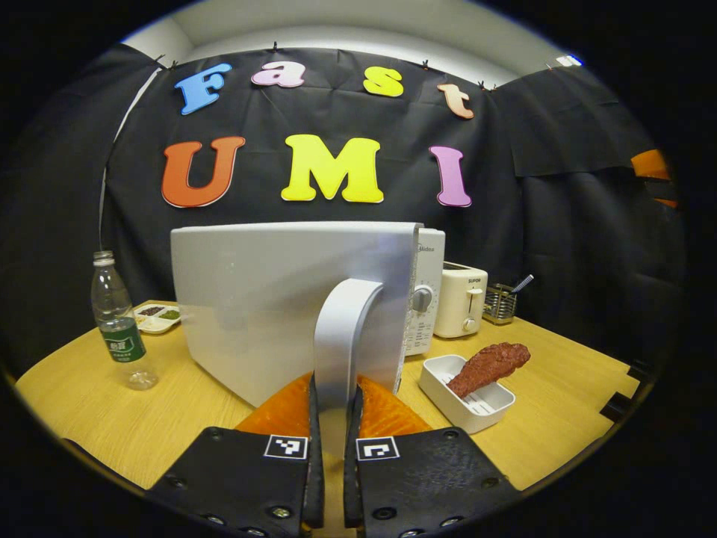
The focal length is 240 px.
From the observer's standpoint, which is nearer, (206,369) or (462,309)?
(206,369)

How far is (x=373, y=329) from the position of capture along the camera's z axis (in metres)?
0.132

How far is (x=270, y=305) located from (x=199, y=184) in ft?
2.472

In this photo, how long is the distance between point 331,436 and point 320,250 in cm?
12.9

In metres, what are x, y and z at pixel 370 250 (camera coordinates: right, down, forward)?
(0.006, -0.011, 0.125)

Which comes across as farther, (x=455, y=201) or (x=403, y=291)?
(x=455, y=201)

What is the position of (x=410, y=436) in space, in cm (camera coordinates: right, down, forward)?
(2.1, 7.1, 6.7)

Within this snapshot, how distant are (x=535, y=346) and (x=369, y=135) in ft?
3.004

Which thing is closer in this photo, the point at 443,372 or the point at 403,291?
the point at 403,291

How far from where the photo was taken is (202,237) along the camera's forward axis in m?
0.189

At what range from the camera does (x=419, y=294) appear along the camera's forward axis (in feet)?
1.148

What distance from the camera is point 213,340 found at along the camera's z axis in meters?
0.213

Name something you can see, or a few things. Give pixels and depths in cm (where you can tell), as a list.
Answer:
- cream toaster (459, 299): 44.8 cm
- white tray (474, 411)
- plastic bottle (116, 329)
- microwave door (269, 299): 15.5 cm
- wooden table (89, 418)
- wire basket (500, 302)

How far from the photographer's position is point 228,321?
18.6 centimetres

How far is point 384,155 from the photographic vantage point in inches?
31.11

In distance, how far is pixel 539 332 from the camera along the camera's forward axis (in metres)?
0.462

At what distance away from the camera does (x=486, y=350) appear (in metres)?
0.267

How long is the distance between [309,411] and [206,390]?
24.8 cm
